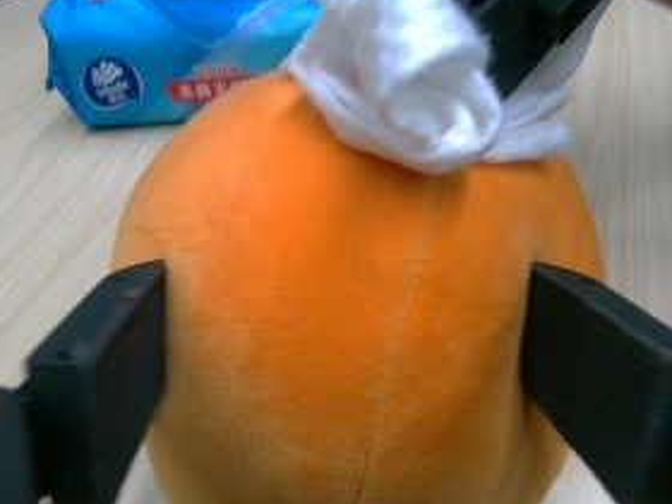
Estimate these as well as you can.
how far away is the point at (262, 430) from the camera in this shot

7.7 centimeters from the camera.

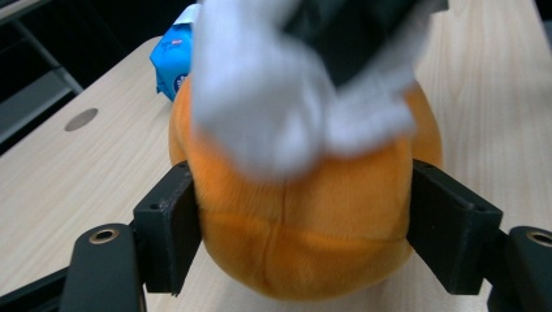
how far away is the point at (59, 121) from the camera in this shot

41.5 centimeters from the camera.

